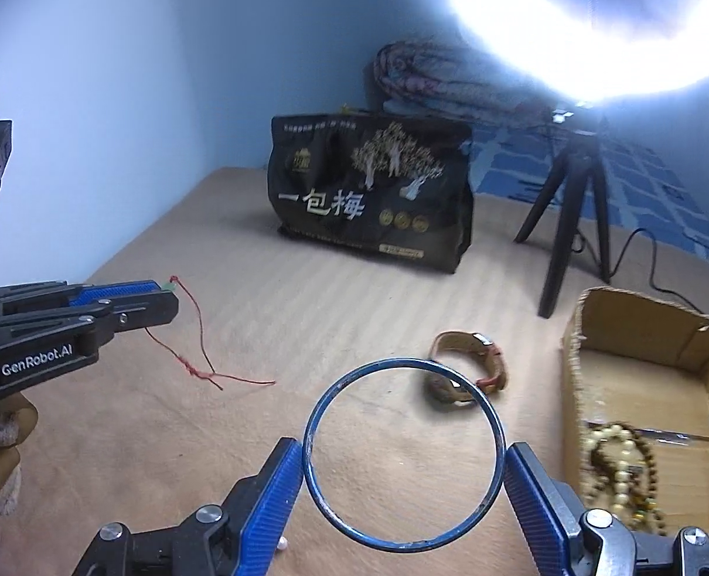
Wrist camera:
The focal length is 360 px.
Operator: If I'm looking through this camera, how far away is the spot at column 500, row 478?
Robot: 9.8 centimeters
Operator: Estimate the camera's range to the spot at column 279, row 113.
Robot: 77.5 centimeters
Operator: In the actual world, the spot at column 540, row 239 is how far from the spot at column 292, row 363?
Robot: 32.9 centimeters
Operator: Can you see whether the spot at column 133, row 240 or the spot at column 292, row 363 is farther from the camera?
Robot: the spot at column 133, row 240
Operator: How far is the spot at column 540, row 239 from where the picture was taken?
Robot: 40.6 centimeters
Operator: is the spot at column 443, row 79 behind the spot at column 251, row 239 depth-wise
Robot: yes
